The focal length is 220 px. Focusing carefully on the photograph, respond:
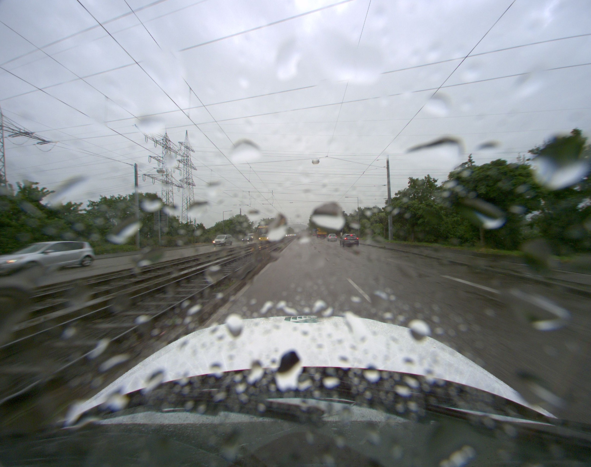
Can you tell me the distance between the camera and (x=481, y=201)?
13.5 m

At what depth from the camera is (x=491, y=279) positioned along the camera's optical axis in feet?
22.1

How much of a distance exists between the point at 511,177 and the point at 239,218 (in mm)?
70477

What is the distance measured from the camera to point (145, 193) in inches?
1720

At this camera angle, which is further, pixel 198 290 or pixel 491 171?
pixel 491 171

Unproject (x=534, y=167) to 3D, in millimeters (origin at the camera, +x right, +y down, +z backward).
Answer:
(15143, -4121, -14238)

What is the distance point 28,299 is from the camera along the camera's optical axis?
5.92 metres

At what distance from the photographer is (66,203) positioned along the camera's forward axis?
24.8 m

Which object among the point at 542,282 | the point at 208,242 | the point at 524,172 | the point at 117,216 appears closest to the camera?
the point at 542,282

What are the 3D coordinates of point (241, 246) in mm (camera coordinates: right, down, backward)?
(-7832, 1944, -29552)

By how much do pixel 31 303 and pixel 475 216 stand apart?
20843mm

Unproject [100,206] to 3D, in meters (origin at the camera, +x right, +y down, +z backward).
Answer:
(-31.03, -3.95, -34.51)

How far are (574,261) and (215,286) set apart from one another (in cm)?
1284

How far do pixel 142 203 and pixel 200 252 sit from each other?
88.4ft

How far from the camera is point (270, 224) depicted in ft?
137

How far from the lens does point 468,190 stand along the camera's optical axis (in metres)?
13.0

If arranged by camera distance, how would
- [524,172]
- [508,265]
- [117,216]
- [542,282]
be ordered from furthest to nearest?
[117,216]
[524,172]
[508,265]
[542,282]

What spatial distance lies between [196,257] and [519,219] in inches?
940

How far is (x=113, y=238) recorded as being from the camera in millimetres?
27110

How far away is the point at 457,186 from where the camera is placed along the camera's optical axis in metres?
13.1

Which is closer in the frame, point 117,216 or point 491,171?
point 491,171

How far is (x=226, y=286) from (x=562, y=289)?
8.90m
